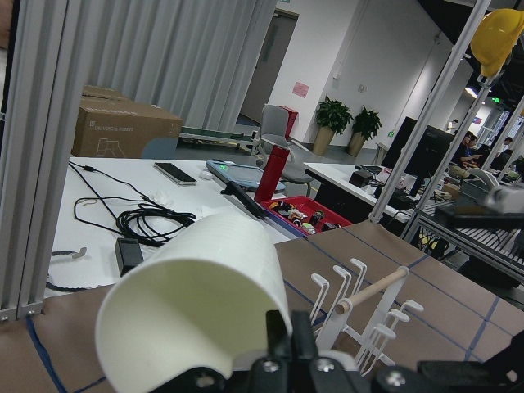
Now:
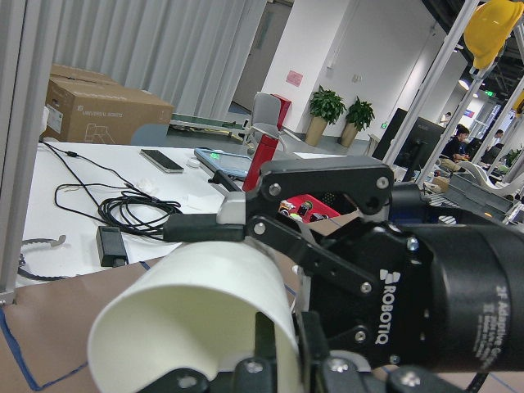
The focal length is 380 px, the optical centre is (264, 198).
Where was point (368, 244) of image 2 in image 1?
moved
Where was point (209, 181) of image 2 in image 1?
[221, 192]
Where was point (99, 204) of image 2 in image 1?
[117, 216]
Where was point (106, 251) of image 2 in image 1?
[125, 263]
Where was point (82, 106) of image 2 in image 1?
[94, 121]
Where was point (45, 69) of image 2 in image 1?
[76, 88]
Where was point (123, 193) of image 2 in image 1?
[139, 206]
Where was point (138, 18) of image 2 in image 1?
[147, 35]
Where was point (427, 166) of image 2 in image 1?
[437, 174]
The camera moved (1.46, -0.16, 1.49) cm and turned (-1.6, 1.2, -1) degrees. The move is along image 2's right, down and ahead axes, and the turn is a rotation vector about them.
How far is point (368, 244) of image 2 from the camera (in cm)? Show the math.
Match in image 1: it moved, so can't triangulate
Depth ≈ 18.1 cm
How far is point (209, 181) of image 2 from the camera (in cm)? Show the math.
Match in image 1: (221, 192)
Lens distortion: small
Corrected for the turn = (221, 192) rotated by (1.6, -1.2, 1) degrees = (213, 181)
Disparity in x = 213 - 209 = 4 px, too small to triangulate
Depth ≈ 135.0 cm
